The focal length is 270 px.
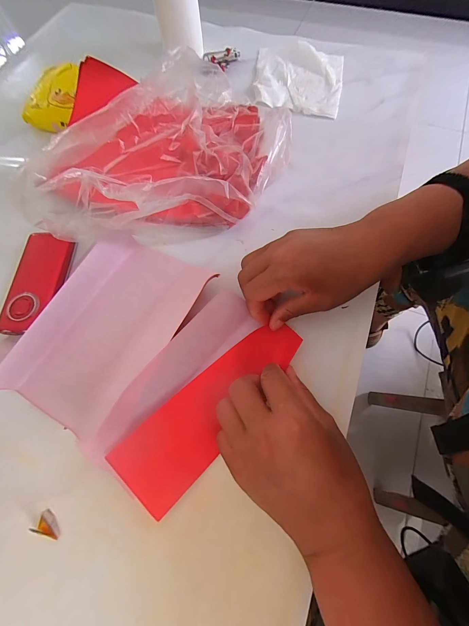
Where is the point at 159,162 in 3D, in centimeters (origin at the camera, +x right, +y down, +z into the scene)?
(-8.4, -16.8, 29.6)

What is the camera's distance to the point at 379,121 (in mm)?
369

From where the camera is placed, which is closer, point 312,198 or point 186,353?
point 186,353

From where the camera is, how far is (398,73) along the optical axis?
0.389 m

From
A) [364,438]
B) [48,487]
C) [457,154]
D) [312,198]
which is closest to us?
[48,487]

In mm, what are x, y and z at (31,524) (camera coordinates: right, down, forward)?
(-167, 173, 218)

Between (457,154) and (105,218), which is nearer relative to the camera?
(105,218)

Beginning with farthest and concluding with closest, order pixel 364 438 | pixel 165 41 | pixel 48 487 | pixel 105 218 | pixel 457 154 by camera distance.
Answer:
pixel 457 154, pixel 364 438, pixel 165 41, pixel 105 218, pixel 48 487

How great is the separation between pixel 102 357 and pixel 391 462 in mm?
678

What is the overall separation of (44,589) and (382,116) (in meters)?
0.619

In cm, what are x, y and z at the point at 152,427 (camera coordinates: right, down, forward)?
(-6.8, 9.4, 21.7)

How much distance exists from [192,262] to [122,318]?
9.6 centimetres

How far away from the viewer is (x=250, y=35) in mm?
437

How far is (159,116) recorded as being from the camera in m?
0.281

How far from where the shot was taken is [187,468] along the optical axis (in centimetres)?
21.9

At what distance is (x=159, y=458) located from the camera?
0.212m

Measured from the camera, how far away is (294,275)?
212 millimetres

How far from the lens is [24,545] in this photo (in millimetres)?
213

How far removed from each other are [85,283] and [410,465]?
75.8 cm

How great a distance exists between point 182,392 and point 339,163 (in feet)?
1.119

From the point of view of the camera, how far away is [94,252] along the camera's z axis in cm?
27.2

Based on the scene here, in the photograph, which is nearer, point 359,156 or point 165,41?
point 359,156

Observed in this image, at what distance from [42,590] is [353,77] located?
67.3cm
